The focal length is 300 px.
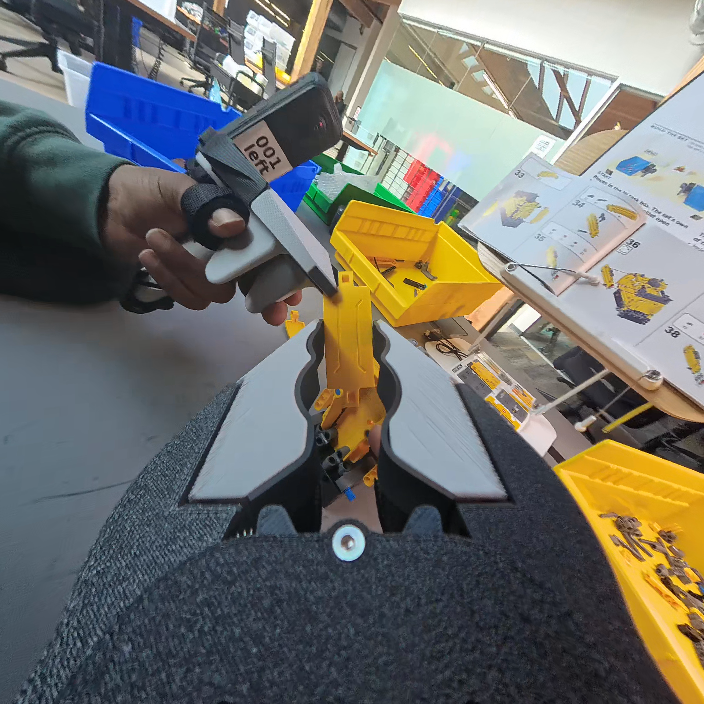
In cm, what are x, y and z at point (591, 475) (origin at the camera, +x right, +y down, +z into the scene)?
(26.0, 13.4, 32.1)

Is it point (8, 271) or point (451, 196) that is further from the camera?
point (451, 196)

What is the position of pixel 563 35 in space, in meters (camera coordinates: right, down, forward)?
(2.219, -3.314, 3.095)

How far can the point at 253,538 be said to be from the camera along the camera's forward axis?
52 mm

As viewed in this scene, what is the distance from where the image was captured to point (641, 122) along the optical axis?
1.231 feet

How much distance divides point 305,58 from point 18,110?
6008 millimetres

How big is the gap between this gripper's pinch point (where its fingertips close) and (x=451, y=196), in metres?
5.150

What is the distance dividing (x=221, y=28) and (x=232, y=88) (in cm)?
316.1

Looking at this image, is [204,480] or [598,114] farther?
[598,114]

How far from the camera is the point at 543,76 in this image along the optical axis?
11.514 feet

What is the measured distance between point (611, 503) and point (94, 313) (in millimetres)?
585

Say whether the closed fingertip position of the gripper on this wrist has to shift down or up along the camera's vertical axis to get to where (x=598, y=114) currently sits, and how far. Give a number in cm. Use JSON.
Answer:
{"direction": "up", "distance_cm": 241.1}

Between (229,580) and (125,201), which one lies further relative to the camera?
(125,201)

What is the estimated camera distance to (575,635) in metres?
0.042

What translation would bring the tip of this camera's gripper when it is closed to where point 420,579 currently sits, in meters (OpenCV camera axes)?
(0.011, 0.051, -0.106)

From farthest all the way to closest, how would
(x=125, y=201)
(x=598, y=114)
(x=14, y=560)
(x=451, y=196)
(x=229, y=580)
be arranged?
1. (x=451, y=196)
2. (x=598, y=114)
3. (x=125, y=201)
4. (x=14, y=560)
5. (x=229, y=580)

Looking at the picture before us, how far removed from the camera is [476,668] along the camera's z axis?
39mm

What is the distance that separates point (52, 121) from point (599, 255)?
52.6 cm

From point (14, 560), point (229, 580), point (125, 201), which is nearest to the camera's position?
point (229, 580)

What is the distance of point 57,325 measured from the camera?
210mm

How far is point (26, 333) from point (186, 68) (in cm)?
621.3

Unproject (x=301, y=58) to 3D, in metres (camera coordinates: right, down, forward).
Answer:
(-0.761, -4.392, 4.426)

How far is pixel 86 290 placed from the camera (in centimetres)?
22.9

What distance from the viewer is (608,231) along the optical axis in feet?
1.138

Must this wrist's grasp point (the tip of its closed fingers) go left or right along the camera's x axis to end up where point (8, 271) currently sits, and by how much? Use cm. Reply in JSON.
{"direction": "left", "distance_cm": 23.7}

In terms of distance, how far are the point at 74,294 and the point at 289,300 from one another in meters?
0.171

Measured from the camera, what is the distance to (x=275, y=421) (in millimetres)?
81
